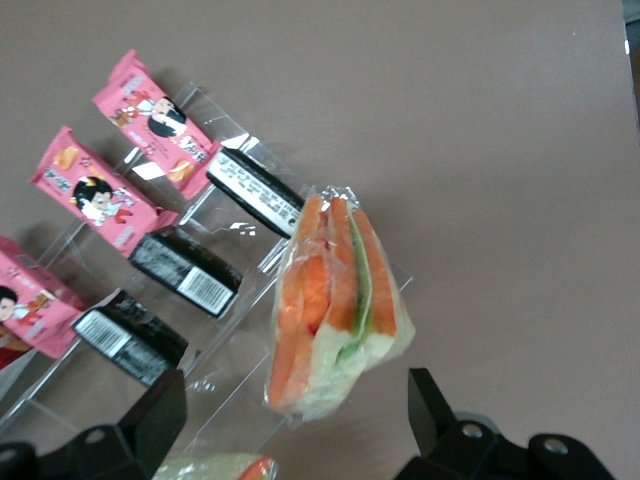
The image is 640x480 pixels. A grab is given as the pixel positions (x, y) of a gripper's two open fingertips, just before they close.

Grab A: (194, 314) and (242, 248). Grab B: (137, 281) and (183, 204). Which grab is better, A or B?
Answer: B

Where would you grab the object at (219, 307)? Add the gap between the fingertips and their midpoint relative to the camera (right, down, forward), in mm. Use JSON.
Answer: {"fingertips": [[176, 309], [225, 227]], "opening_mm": 74, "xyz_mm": [-94, 22, 292]}

